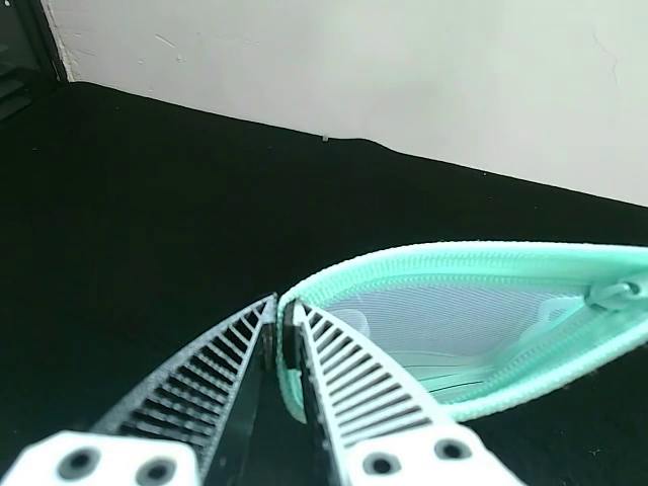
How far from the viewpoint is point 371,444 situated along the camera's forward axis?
0.261 feet

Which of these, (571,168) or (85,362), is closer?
(85,362)

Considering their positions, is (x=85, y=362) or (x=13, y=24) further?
(x=13, y=24)

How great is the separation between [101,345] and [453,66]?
0.469 meters

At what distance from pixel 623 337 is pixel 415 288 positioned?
72 millimetres

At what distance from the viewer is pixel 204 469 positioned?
7.9cm

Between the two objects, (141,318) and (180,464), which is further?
(141,318)

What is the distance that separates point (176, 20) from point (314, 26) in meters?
0.194

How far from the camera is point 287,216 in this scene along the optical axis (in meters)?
0.515

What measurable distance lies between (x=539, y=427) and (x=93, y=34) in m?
0.735

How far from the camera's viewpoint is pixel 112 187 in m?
0.528

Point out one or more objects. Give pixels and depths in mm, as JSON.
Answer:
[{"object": "pouch", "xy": [466, 304], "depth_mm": 180}]

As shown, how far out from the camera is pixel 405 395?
0.097 m

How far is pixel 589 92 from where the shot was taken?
50.4cm

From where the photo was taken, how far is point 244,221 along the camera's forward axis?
1.651 ft

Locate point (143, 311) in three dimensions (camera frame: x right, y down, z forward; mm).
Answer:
(-163, 61, 413)

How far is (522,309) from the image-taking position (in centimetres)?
18.2

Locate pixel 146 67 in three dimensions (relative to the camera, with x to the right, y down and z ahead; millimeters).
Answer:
(-261, -260, 675)
